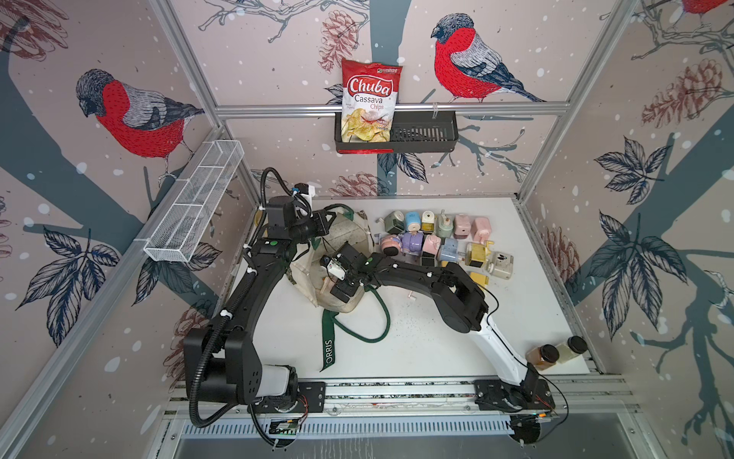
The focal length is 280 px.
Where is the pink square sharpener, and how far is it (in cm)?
(482, 227), 103.2 cm
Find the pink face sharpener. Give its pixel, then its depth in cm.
(390, 244), 99.6 cm
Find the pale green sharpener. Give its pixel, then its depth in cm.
(445, 229), 104.6 cm
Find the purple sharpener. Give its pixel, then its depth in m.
(414, 242), 1.012 m
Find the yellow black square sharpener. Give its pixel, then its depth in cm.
(475, 254), 99.2 cm
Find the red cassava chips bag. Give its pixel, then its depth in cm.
(368, 108), 86.3 cm
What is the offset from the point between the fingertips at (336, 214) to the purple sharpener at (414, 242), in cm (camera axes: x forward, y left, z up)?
19.3, -25.8, -9.7
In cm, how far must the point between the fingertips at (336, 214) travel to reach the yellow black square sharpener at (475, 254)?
52.1
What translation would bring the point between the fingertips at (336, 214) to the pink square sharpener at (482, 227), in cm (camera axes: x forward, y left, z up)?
21.4, -51.1, -4.4
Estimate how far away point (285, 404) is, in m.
0.684
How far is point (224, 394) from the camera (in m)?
0.419
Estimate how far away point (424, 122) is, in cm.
96.6
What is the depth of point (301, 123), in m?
1.019
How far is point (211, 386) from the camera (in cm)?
42.1
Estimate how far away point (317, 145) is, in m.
1.083
